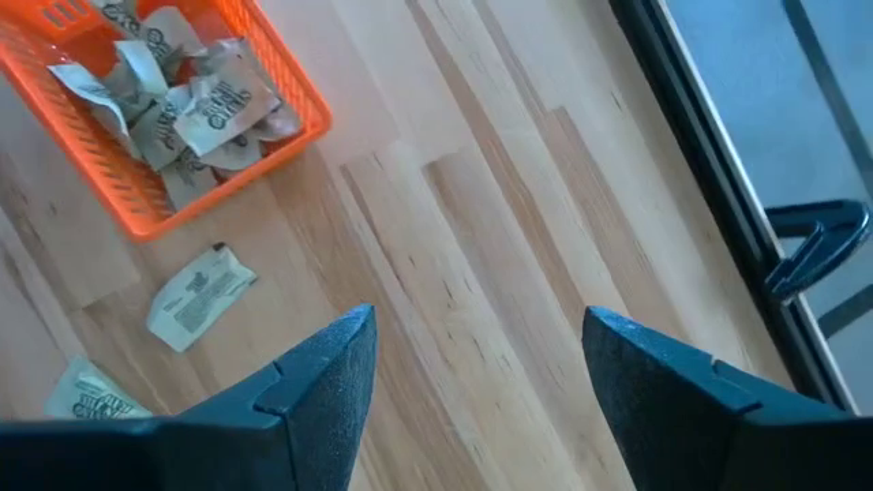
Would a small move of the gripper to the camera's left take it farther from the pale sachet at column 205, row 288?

No.

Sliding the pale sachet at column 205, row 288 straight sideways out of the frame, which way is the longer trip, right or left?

Right.

